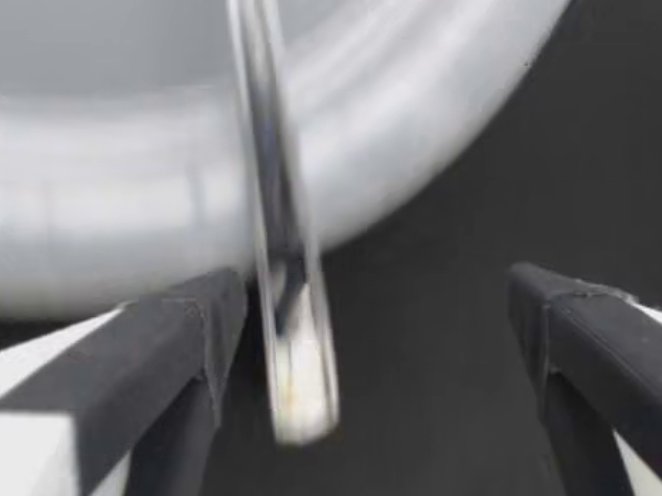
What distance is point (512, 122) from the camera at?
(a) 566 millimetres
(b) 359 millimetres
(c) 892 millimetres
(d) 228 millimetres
d
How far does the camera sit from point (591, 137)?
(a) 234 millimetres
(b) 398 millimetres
a
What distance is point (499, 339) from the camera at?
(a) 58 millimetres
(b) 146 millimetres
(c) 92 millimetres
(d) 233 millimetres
d
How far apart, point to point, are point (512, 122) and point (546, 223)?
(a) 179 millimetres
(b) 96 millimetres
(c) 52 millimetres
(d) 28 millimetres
d
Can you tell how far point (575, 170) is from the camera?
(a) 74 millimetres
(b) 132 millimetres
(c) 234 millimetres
c
